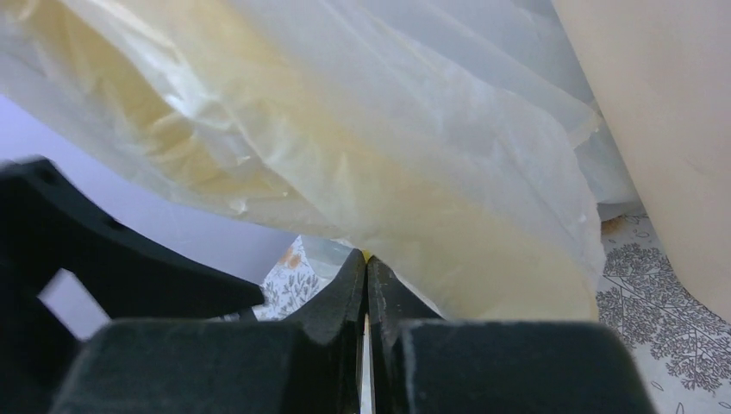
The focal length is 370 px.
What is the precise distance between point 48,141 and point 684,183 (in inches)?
25.68

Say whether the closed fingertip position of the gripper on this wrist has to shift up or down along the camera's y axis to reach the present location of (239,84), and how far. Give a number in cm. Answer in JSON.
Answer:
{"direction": "up", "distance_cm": 5.1}

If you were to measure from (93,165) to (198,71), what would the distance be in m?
0.547

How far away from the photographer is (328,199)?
107 millimetres

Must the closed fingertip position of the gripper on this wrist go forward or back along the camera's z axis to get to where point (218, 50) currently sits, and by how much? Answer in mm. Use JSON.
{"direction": "back", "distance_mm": 52}

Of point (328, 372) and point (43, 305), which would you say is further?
point (43, 305)

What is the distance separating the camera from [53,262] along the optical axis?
16.2cm

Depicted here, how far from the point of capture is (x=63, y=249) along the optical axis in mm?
163

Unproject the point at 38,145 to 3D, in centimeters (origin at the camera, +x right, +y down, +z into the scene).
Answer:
(-43.4, -8.7, 48.4)

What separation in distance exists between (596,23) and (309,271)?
0.507m

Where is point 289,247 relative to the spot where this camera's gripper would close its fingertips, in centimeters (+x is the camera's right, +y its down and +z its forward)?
(-13.8, 4.6, 50.0)

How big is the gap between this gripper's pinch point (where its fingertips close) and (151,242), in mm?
110

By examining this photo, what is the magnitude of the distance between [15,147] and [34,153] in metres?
0.018

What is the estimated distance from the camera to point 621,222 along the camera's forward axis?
321mm

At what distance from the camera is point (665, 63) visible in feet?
0.338

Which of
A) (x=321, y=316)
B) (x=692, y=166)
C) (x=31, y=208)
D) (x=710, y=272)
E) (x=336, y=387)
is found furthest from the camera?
(x=710, y=272)

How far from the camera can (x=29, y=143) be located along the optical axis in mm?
479

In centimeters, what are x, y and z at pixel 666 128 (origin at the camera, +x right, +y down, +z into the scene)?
(10.2, -2.8, 12.6)

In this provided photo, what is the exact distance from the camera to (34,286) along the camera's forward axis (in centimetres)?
15.2

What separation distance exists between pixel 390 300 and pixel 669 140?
0.118 meters

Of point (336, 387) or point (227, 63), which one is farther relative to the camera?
point (227, 63)

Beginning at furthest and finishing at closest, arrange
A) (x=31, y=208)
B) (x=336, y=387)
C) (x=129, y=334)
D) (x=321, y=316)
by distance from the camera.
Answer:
(x=31, y=208)
(x=321, y=316)
(x=336, y=387)
(x=129, y=334)

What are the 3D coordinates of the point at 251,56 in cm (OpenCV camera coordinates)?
(-3.1, -4.1, 9.9)

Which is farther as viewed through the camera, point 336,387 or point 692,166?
point 692,166

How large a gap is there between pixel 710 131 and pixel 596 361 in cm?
11.8

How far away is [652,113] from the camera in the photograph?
0.127 meters

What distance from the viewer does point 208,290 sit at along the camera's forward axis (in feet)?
0.613
